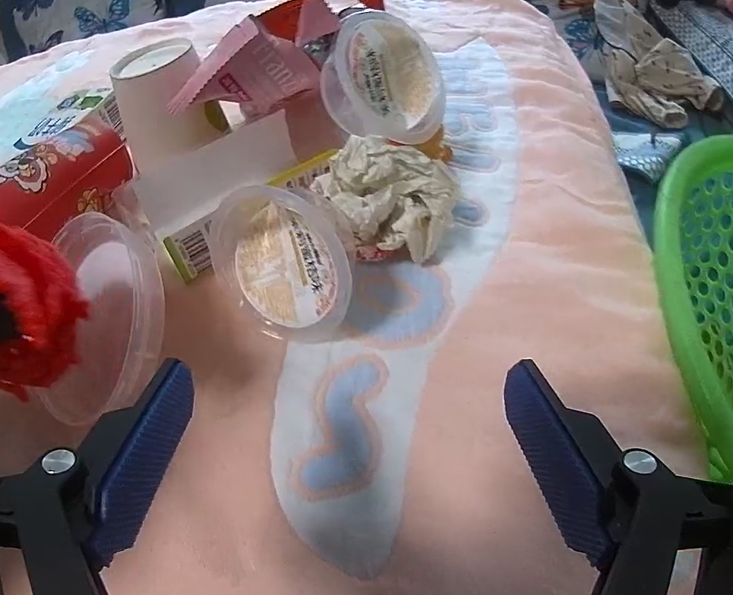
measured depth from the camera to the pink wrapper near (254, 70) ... 20.1cm.
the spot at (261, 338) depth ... 20.6cm.
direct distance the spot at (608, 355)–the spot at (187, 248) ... 19.6cm.
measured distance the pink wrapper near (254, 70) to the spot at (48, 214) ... 13.4cm.
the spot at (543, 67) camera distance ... 32.6cm.
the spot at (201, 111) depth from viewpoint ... 23.6cm.
